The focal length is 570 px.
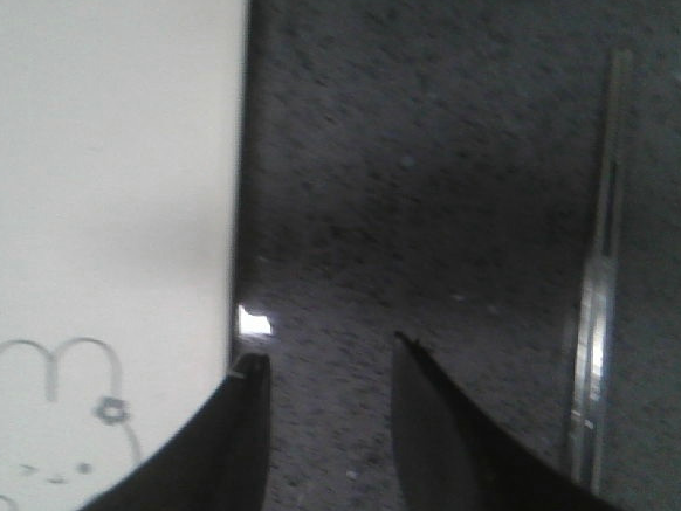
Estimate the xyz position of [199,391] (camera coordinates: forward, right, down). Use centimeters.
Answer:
(20.9, -5.1, 4.9)

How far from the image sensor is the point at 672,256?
0.219 meters

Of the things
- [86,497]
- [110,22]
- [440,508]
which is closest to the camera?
[440,508]

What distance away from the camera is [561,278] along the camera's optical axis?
0.711 feet

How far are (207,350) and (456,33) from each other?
0.143m

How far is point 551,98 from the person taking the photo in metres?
0.208

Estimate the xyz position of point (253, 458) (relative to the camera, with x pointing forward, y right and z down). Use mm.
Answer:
(92, -14, 32)

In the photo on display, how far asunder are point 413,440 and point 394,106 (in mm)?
134

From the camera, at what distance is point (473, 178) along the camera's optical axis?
209mm

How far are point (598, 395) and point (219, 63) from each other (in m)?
0.184

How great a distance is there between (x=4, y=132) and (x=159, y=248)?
0.064 meters

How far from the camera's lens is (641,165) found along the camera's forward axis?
0.214m

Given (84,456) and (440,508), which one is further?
(84,456)

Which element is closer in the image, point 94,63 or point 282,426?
point 94,63

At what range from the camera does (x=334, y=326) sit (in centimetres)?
21.2

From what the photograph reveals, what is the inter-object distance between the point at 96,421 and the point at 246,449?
0.144 meters

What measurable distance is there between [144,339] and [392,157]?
0.110 meters

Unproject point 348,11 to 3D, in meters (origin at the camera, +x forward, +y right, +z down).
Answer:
(0.198, 0.003, -0.085)

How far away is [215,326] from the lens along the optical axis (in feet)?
0.674

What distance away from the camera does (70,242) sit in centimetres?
19.8

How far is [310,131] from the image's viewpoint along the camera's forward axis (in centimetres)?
20.2

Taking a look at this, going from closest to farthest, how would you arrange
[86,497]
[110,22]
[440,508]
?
1. [440,508]
2. [110,22]
3. [86,497]
